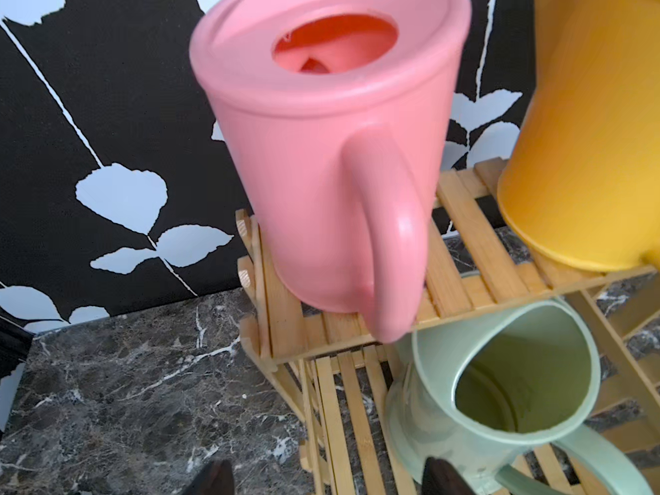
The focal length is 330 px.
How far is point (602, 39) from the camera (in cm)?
11.9
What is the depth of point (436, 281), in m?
0.194
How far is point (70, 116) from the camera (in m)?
0.324
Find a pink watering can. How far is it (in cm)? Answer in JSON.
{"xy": [303, 49], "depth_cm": 12.7}
